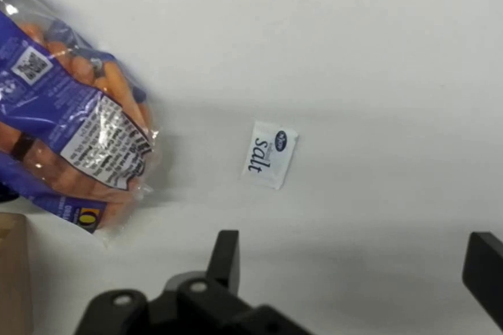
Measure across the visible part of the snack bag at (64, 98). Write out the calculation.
True span ≈ 7.9 cm
Opposite edges: (4, 183), (99, 51)
Span in pixels = √((99 - 4)² + (183 - 51)²) = 163 px
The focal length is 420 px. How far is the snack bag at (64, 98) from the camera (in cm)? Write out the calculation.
Distance from the camera = focal length · true span / span in pixels = 420 · 7.9 / 163 = 20.4 cm
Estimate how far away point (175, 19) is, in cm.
21.0
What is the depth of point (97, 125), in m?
0.196
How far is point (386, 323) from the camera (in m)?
0.326
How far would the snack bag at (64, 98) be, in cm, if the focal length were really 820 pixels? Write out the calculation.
Distance from the camera = focal length · true span / span in pixels = 820 · 7.9 / 163 = 39.7 cm
